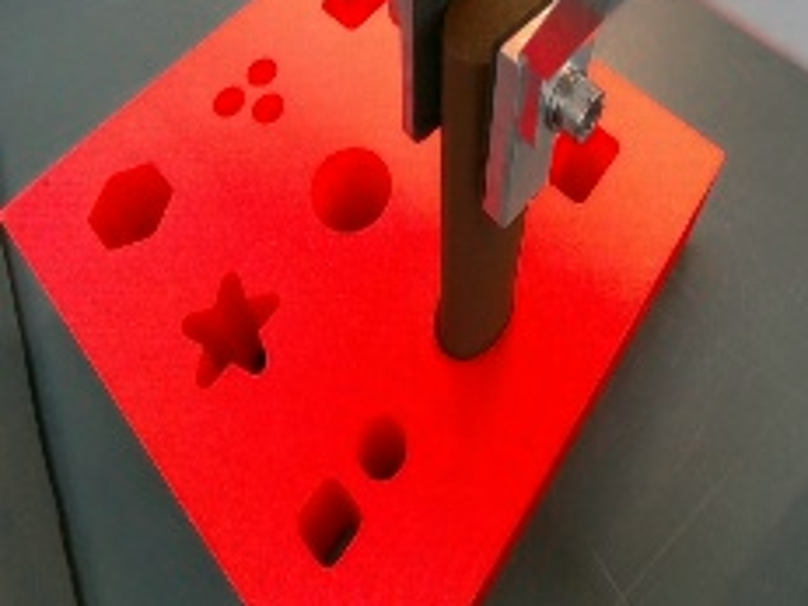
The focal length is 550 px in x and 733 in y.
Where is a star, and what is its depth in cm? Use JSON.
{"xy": [229, 327], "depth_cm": 22.5}
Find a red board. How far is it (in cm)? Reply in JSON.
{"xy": [208, 176], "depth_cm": 24.2}
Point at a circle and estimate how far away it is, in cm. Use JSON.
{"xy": [355, 187], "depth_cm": 26.1}
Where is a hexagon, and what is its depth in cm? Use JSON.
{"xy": [131, 201], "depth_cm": 25.1}
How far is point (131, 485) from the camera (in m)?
0.233
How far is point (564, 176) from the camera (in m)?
0.275
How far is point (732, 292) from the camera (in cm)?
27.1
